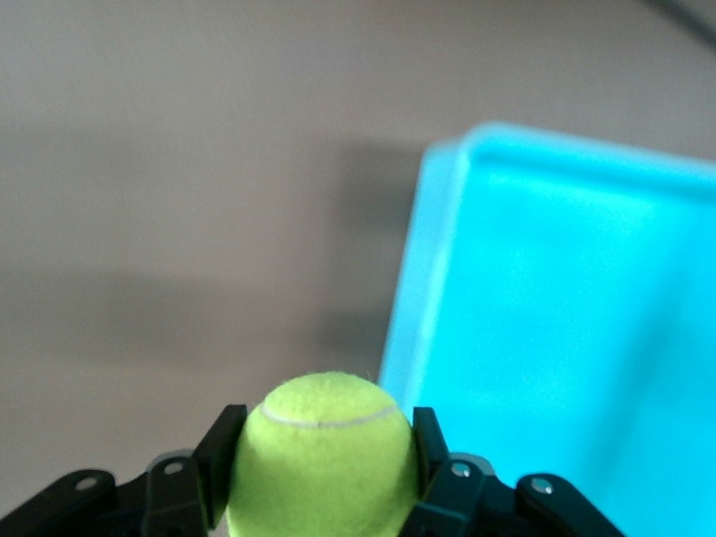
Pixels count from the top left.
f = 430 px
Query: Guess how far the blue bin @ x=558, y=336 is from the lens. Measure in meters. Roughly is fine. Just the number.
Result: 0.33
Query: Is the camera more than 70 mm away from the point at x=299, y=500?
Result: Yep
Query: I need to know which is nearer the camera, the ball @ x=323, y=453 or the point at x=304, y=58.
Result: ball @ x=323, y=453
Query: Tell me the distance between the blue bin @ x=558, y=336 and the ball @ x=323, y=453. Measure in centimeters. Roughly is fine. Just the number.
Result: 26
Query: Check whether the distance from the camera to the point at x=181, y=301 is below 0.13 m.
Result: Nope
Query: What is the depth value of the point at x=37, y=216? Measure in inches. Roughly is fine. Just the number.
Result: 11
